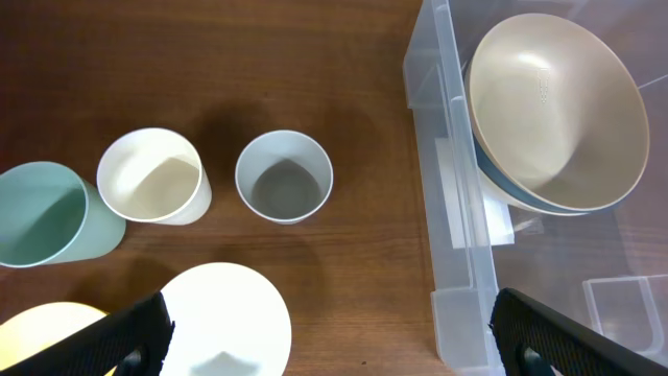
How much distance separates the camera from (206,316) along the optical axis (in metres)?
0.307

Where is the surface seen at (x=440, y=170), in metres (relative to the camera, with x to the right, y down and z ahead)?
(0.097, -0.017, 0.310)

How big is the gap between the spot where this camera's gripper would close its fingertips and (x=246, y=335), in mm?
250

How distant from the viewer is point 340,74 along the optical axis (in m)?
0.399

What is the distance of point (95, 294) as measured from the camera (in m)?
0.311

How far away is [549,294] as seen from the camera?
35.6 cm

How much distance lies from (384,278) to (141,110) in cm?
31.3

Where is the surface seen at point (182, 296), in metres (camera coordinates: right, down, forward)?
(-0.131, 0.092, 0.288)

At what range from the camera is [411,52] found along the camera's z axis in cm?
36.9

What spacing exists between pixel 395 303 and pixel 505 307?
0.860 feet

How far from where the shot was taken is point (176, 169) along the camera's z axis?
334 mm

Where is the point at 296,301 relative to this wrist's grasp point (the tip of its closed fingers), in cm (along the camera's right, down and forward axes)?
(-3.6, 7.5, 23.3)

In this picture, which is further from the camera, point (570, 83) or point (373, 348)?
point (570, 83)

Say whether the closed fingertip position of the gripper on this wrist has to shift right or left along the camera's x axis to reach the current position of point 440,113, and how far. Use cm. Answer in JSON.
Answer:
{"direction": "right", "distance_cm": 9.3}

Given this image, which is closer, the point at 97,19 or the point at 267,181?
the point at 267,181

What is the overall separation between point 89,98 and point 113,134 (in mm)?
51

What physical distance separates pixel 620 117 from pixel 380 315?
0.320m

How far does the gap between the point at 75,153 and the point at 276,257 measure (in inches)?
9.14

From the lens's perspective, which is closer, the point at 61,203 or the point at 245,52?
the point at 61,203

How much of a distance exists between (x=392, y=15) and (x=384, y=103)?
5.07 inches

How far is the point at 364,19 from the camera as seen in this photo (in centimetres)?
42.4

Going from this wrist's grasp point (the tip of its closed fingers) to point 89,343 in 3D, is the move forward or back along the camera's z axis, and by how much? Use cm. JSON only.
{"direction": "back", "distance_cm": 2.9}

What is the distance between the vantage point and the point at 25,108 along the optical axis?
350mm

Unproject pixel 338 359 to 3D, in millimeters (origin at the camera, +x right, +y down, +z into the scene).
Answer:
(3, 161, 319)

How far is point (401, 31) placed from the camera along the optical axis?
0.425 m

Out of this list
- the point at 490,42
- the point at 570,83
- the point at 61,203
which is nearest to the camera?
the point at 61,203

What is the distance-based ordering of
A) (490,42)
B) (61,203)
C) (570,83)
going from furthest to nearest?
(570,83) > (490,42) > (61,203)
